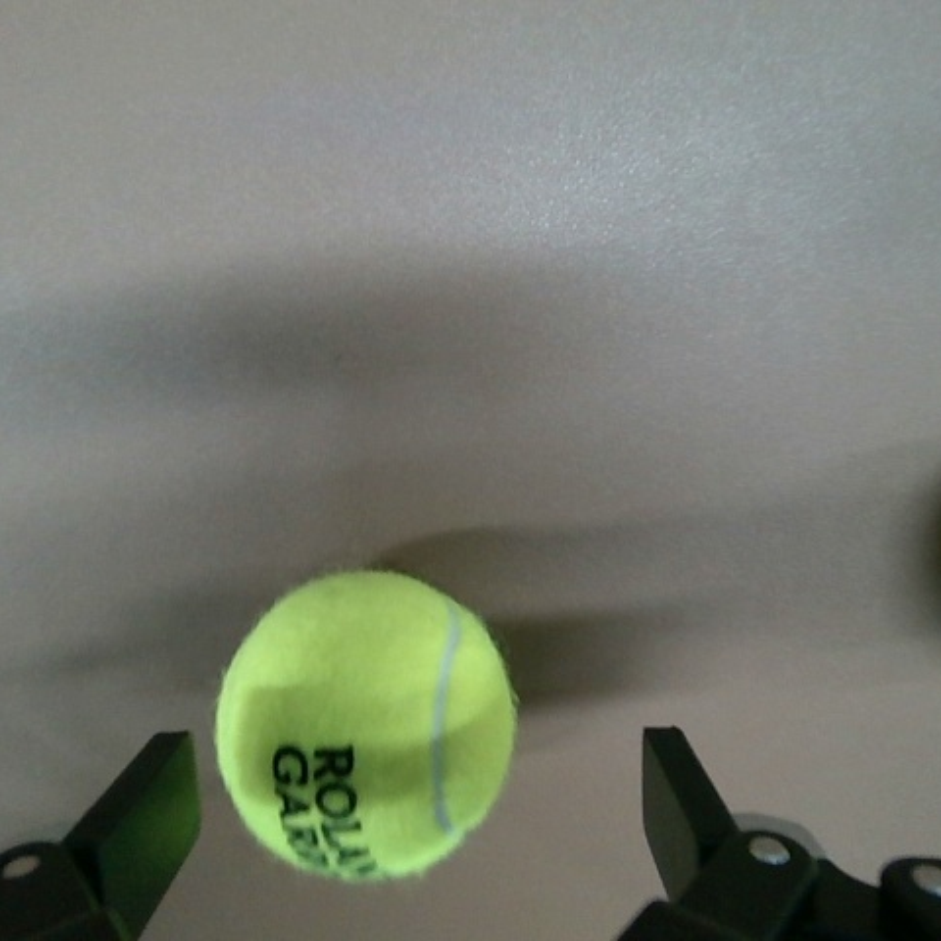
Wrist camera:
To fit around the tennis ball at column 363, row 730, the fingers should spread 6.3 cm.
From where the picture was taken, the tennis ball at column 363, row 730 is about 14.6 cm away.
